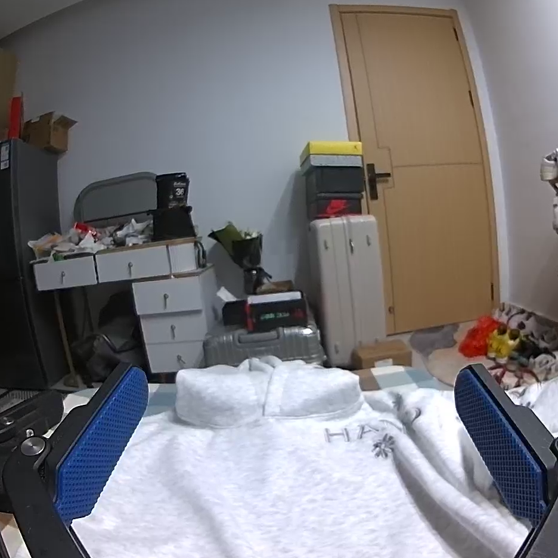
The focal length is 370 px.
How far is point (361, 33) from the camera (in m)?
1.972
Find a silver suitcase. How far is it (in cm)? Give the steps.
Position in the image: (224, 346)
Endpoints: (203, 346), (320, 343)
Apparent size = √((320 - 203)² + (346 - 343)²) = 117 px
True size ≈ 45.2 cm
Depth = focal length · true size / apparent size = 370 · 45.2 / 117 = 142.9 cm
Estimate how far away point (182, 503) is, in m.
0.324
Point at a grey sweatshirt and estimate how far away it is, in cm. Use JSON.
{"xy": [287, 492], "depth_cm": 34.9}
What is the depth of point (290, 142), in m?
1.990
